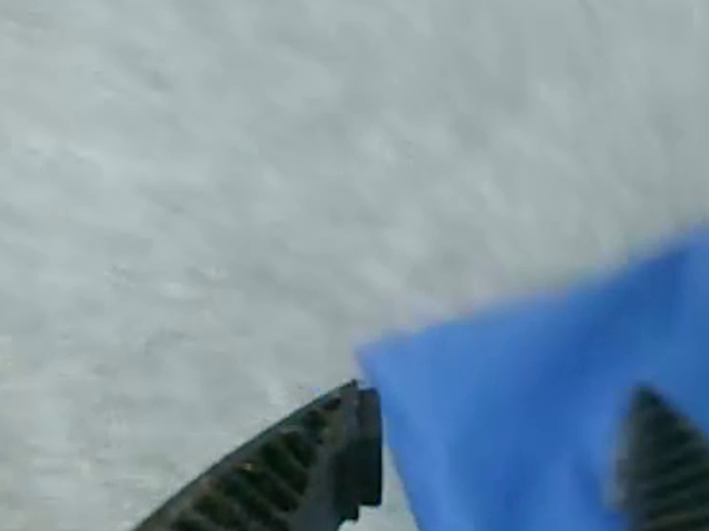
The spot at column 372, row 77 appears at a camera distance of three hundred twenty-seven millimetres.
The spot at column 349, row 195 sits three hundred fourteen millimetres from the camera.
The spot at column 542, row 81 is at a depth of three hundred thirty-one millimetres.
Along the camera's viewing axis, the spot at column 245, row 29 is three hundred twenty-eight millimetres out.
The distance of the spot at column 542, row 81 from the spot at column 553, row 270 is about seventy-five millimetres.
